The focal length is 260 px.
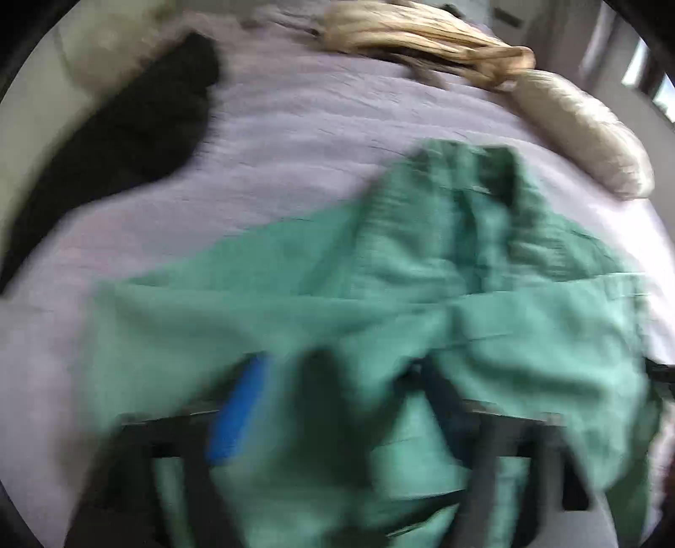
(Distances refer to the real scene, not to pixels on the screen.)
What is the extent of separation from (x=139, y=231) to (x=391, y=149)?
0.731 ft

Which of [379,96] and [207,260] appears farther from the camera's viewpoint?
[379,96]

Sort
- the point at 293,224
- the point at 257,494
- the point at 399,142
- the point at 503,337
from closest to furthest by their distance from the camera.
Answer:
the point at 257,494 < the point at 503,337 < the point at 293,224 < the point at 399,142

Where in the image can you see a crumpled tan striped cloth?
(426, 36)

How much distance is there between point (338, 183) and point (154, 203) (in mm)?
155

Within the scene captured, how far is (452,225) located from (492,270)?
0.040 m

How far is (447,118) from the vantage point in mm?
246

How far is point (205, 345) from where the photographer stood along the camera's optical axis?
0.122 metres

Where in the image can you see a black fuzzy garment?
(126, 135)

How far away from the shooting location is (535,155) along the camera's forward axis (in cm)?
22.7

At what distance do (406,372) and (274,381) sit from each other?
62 millimetres

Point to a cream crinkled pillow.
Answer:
(586,135)

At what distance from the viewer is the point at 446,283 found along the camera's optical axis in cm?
14.2

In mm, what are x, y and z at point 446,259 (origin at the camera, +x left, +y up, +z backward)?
(-65, 17, -150)

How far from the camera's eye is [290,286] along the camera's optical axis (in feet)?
0.454

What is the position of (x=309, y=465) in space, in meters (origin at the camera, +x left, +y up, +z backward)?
(0.014, -0.082, -0.099)

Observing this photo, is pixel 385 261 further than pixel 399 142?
No

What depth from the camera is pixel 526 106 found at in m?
0.308

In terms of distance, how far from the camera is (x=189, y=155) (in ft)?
0.627

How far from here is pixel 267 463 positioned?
0.323 ft
